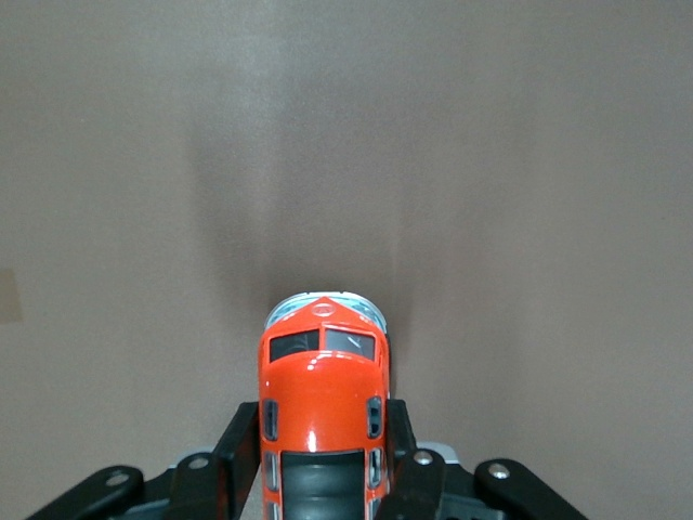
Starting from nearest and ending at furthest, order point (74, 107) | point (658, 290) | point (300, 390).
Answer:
point (300, 390)
point (74, 107)
point (658, 290)

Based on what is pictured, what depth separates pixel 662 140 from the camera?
0.578 ft

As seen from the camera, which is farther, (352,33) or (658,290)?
(658,290)

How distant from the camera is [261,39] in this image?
0.533 ft

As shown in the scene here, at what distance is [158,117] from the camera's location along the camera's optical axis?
16.4 centimetres

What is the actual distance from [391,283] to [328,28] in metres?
0.105

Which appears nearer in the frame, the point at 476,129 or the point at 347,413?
the point at 347,413

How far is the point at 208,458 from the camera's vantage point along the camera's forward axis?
0.386ft

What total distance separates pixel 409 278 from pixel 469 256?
0.089ft

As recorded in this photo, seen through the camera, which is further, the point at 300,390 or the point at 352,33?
the point at 352,33

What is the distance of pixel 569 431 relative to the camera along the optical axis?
19.2 cm

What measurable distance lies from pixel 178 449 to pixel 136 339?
2.05 inches

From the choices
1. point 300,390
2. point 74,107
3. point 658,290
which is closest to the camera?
point 300,390

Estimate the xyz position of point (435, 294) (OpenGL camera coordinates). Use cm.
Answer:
(3.7, -1.3, -18.0)

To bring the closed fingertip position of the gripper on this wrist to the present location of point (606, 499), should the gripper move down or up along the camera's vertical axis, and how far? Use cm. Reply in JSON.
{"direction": "down", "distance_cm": 5.0}

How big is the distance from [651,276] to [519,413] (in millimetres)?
84

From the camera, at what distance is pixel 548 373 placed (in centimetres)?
18.8

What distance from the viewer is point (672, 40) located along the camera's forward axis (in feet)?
0.561

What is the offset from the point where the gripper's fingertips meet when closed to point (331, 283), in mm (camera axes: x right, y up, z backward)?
(3, 54, -13)

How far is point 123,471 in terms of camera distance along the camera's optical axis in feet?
0.360

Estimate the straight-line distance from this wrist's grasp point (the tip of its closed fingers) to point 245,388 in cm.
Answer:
4.0

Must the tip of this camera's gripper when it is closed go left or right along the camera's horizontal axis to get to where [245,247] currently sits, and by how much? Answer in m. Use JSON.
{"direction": "left", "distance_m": 0.033}

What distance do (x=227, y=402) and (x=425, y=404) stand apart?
8.7cm

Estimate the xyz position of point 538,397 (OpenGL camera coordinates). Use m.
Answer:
(0.086, -0.060, -0.189)

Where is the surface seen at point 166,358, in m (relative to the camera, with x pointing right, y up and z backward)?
(-0.078, -0.040, -0.177)

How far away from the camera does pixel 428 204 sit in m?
0.175

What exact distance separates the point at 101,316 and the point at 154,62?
0.343 feet
